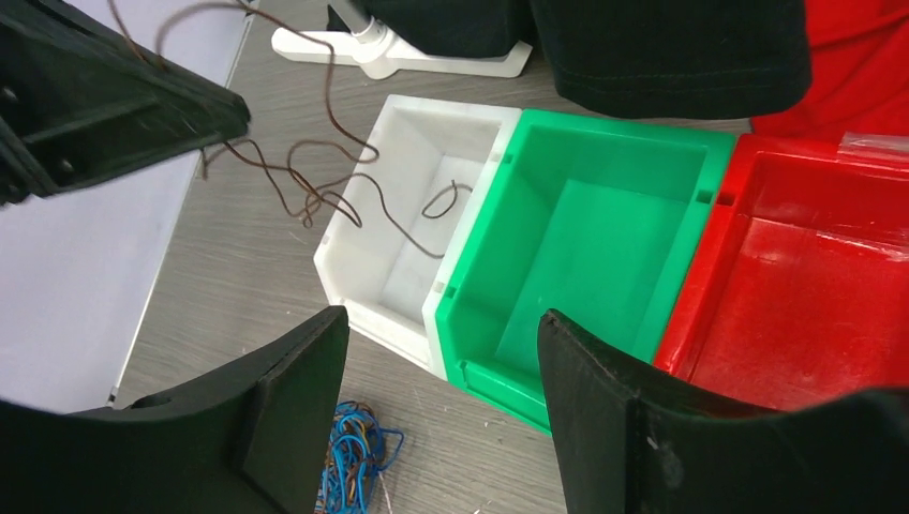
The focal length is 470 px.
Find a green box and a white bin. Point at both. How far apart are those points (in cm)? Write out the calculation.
Green box: pixel (585, 235), depth ~ 32.5 cm
White bin: pixel (440, 139), depth ~ 37.6 cm
Difference in the image plane ~ 13.1 cm
Depth difference = 37.6 - 32.5 = 5.1 cm
Distance = sqrt(difference in the image plane**2 + depth difference**2) = sqrt(13.1**2 + 5.1**2) = 14.1 cm
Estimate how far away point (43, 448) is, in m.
0.042
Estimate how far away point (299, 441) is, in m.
0.103
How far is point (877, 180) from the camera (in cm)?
19.7
